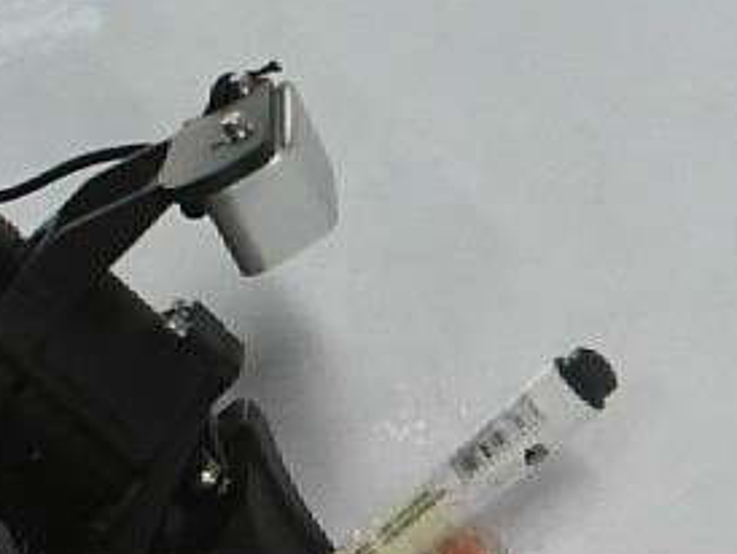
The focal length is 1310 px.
lens-to-point x=369, y=549 distance (cm) ... 33
point x=364, y=38–point x=474, y=36 distance (cm) ... 4
estimated depth of point x=205, y=482 (cm) ... 30
point x=111, y=68 camera range (cm) ... 52
deeper of point x=687, y=533 and point x=474, y=36 ... point x=474, y=36
measured depth of point x=727, y=482 (cm) ... 33
